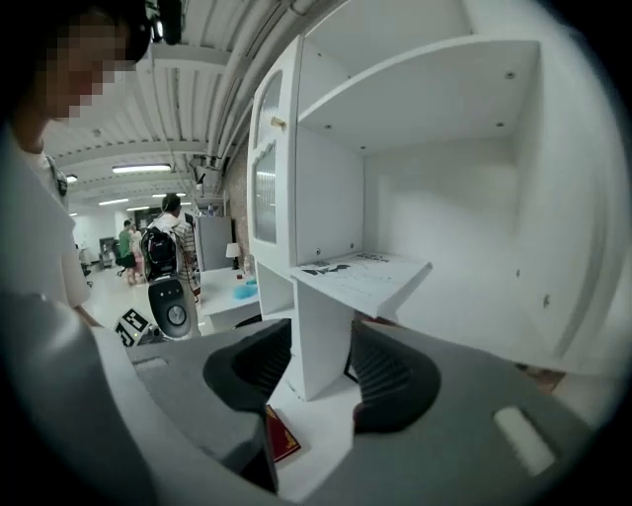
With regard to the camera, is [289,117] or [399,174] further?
[399,174]

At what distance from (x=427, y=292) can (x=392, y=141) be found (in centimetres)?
38.6

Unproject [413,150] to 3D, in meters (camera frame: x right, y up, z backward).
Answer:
(0.233, 0.244, -0.294)

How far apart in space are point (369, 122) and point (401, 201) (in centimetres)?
20.3

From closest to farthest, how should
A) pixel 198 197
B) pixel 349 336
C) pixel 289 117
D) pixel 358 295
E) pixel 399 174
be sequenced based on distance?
pixel 358 295
pixel 289 117
pixel 399 174
pixel 349 336
pixel 198 197

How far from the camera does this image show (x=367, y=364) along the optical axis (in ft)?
0.232

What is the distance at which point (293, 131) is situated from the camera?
250mm

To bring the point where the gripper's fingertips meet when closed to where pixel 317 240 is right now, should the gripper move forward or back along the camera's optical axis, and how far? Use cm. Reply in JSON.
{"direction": "forward", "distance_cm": 22.2}

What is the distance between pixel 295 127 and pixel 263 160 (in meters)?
0.164

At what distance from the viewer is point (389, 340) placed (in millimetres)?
63

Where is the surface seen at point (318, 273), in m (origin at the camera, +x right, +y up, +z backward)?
(-0.001, -0.044, -0.272)

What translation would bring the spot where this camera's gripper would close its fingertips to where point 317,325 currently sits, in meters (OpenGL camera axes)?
(0.003, -0.151, -0.267)

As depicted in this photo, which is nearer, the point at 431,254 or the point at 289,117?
the point at 289,117

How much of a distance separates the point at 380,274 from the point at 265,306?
47.8 cm

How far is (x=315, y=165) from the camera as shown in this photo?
0.964 ft

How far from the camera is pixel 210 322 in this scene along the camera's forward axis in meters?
0.936

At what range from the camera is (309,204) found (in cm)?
30.1

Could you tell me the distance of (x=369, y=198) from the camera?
411 mm

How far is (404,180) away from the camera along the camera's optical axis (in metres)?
0.329

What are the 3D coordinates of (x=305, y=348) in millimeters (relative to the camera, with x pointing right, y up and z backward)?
(-36, -266, -357)

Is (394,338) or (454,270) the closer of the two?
(394,338)

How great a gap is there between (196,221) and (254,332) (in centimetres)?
255.0

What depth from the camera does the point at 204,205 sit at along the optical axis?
7.809 ft

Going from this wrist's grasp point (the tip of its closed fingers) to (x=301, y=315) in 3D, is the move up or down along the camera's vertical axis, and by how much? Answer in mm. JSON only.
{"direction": "down", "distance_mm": 104}

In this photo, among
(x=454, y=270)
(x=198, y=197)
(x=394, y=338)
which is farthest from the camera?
(x=198, y=197)

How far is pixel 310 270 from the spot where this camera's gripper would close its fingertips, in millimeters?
181

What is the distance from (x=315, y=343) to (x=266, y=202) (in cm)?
41.3
